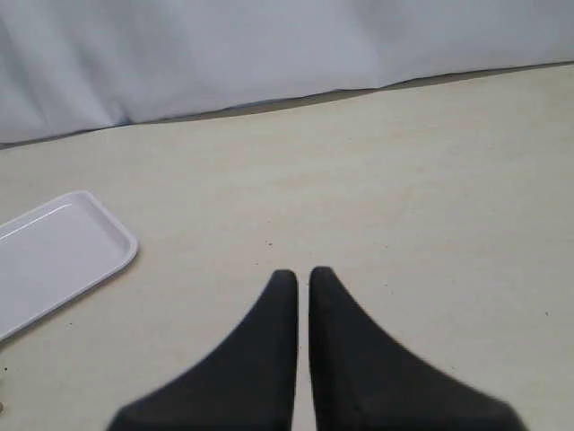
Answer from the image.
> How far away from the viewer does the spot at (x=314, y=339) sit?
10.1cm
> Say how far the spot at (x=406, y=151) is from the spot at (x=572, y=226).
19.0cm
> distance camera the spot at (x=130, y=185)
56.6cm
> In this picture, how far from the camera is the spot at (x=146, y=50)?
64.8cm
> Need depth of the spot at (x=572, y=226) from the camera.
37.1cm
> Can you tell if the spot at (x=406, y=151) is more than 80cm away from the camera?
no
